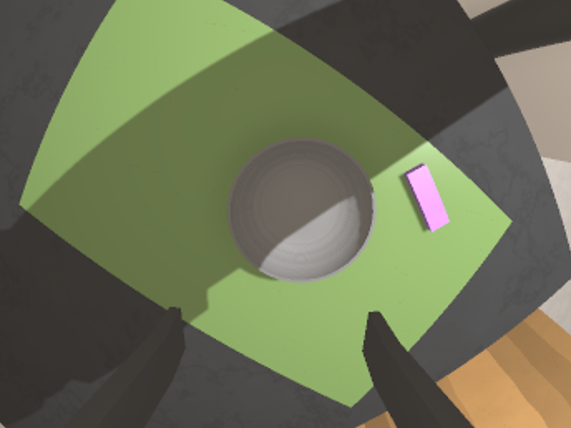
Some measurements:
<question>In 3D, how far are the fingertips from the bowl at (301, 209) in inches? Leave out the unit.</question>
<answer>7.4</answer>
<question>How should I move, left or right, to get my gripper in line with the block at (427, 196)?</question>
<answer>right</answer>
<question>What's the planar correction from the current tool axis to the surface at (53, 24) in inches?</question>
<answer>9.5 left / 8.8 up</answer>
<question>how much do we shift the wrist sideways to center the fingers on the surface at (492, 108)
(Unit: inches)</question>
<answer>8.9 right</answer>
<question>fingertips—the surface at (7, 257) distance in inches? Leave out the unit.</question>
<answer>15.7</answer>
